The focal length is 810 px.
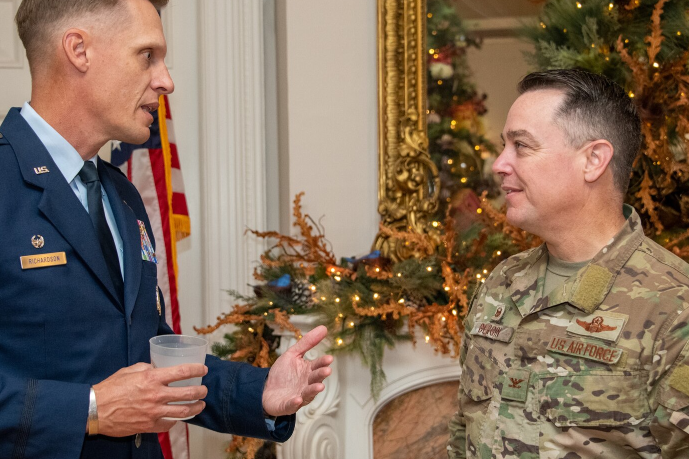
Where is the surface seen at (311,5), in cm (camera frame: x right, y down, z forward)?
(-14, -91, 333)

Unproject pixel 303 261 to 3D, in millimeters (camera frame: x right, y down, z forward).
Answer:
(-152, 118, 3008)

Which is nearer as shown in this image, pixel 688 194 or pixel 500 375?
pixel 500 375

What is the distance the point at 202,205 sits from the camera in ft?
11.4

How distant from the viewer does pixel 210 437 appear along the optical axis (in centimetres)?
341

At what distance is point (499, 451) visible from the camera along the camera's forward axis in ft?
5.16

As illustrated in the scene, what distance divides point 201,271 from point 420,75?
124 cm

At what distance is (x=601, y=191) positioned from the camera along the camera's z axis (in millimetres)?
1643

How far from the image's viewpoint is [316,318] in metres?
2.85

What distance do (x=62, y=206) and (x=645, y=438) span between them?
43.6 inches

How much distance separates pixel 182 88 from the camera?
3525 mm

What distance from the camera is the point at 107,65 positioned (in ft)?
5.05

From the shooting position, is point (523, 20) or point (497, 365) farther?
point (523, 20)

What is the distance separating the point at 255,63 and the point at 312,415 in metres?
1.52

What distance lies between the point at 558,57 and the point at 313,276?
3.87 feet

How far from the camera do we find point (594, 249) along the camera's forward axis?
165 cm

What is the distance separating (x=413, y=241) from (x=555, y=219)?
138 cm

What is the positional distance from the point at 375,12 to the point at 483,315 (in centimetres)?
195

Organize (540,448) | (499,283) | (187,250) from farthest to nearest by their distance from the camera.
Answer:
(187,250) → (499,283) → (540,448)

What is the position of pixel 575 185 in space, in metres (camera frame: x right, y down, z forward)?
(0.45, -0.09, 1.63)

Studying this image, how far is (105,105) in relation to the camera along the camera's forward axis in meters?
1.54

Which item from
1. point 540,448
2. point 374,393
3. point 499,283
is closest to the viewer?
point 540,448

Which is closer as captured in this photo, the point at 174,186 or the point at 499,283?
the point at 499,283
